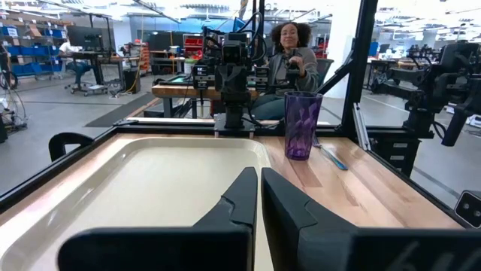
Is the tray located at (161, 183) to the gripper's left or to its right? Left.
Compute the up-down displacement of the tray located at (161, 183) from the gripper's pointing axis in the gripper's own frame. 0.191 m down.
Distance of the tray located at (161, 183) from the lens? About 0.475 m.
